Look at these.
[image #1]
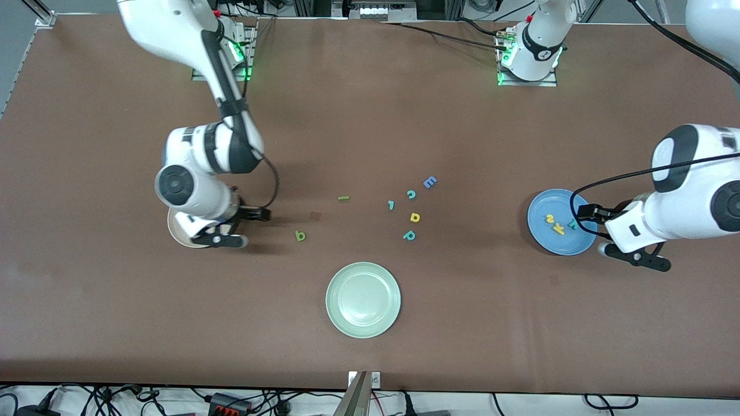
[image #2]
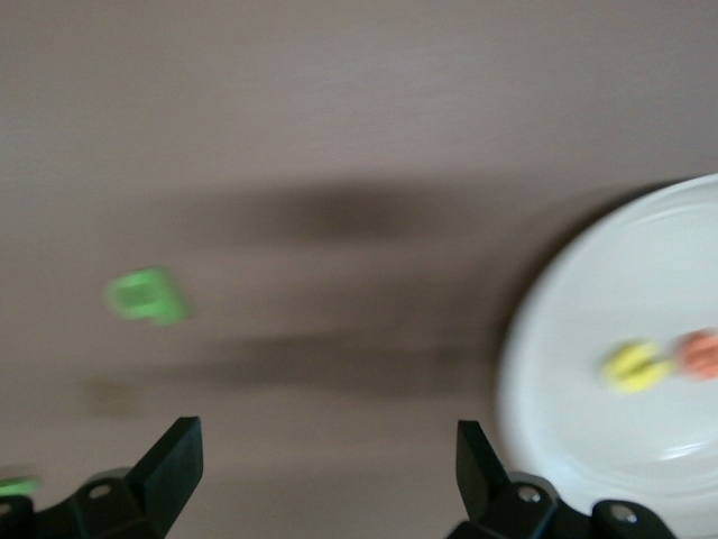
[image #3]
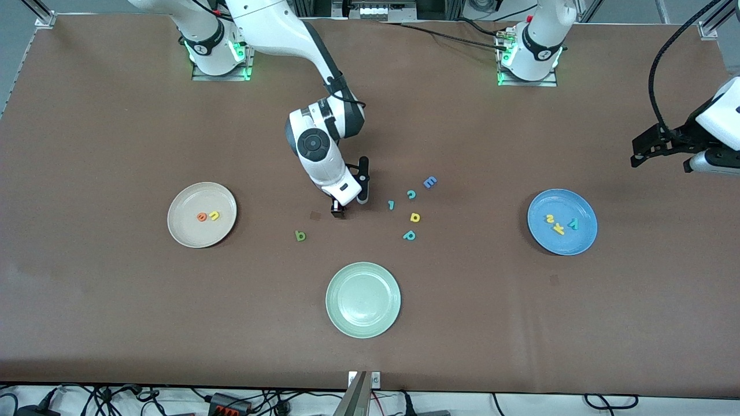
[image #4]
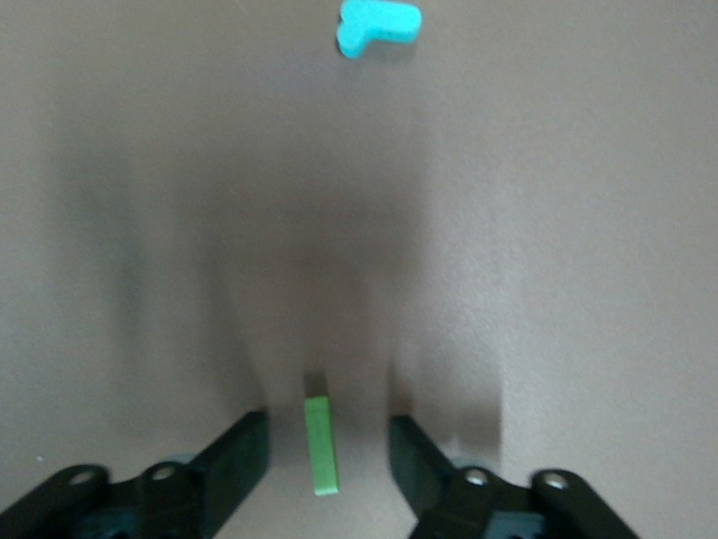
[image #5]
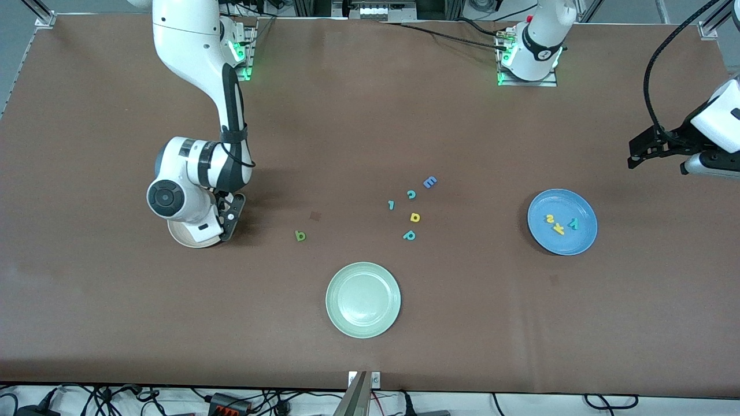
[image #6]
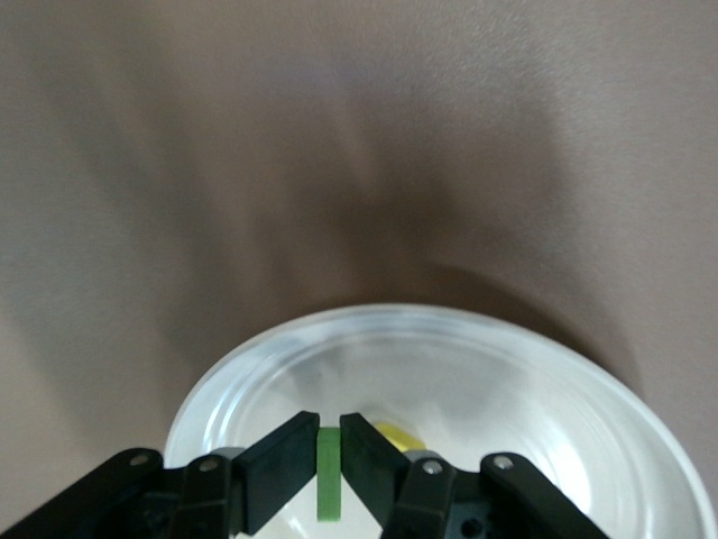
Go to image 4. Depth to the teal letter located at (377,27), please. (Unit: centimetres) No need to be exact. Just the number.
14
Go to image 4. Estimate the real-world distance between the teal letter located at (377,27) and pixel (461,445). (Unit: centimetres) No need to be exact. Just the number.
14
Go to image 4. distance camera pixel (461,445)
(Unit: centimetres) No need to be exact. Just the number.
15
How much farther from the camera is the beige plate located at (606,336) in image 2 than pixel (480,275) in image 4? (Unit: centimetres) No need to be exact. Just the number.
8
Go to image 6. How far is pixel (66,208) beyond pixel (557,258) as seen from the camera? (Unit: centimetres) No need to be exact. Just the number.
3
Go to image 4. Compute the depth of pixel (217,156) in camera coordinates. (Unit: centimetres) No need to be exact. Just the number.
15
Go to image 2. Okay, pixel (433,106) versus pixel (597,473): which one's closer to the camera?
pixel (433,106)
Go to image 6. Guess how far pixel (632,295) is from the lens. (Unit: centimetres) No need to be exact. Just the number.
14
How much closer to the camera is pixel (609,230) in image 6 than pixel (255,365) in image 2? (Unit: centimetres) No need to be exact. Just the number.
10
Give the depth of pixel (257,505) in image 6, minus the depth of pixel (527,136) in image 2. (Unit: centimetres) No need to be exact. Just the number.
-11
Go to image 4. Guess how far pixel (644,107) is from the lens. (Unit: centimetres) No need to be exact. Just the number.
15
